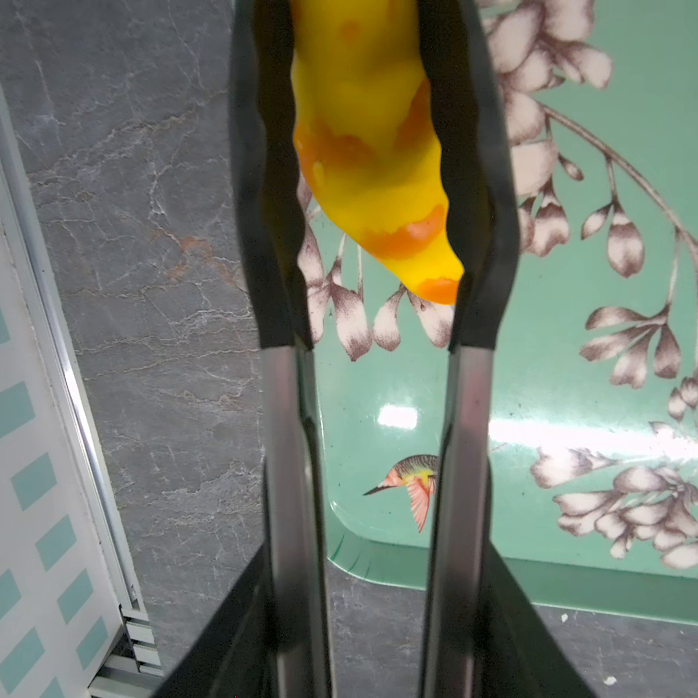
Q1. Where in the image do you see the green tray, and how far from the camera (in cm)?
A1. column 685, row 73, 13.5 cm

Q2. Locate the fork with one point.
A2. no fork in this image

